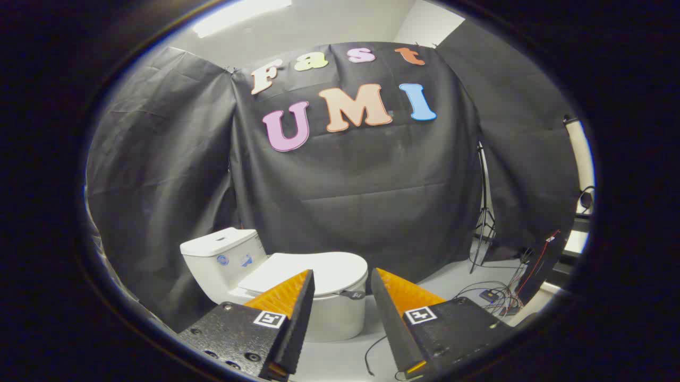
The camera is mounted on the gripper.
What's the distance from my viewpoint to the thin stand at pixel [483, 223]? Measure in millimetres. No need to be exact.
~880 mm
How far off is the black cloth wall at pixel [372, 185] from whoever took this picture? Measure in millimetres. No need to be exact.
~844 mm
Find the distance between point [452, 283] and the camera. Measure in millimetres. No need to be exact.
~779 mm
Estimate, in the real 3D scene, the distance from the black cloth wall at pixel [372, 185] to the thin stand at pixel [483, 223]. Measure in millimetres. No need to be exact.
~875 mm
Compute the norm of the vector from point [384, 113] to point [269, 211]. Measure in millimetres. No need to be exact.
~895 mm
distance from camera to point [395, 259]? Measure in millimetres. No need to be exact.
~867 mm
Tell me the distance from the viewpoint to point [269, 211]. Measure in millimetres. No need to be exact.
~912 mm
